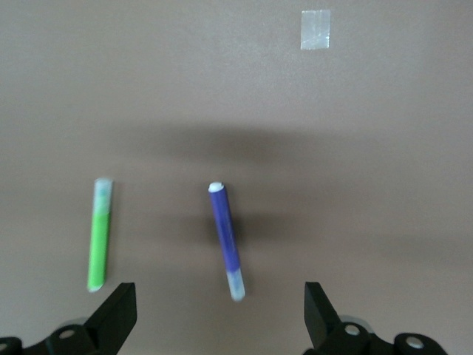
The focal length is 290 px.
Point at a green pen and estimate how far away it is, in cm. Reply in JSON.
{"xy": [99, 236], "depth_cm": 30.6}
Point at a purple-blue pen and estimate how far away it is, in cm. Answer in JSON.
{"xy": [225, 240], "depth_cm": 29.2}
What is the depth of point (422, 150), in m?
0.262
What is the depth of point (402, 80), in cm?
24.6
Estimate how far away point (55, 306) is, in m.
0.346
